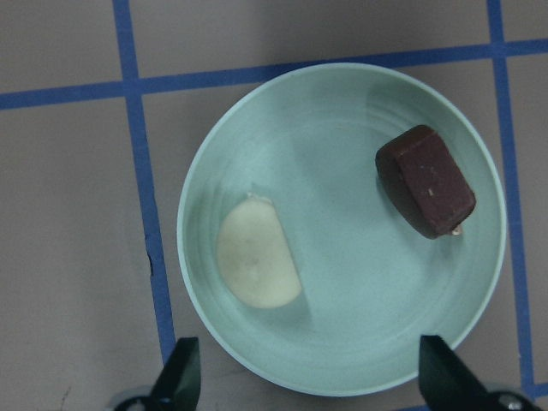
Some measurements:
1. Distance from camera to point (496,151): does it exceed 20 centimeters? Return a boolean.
true
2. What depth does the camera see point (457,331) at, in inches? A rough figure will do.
about 10 inches
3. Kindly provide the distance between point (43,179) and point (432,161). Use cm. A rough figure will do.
about 23 centimeters
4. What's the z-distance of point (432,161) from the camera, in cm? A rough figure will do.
about 22 centimeters
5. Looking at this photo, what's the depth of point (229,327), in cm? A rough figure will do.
about 24 centimeters
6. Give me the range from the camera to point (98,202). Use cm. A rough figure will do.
about 25 centimeters
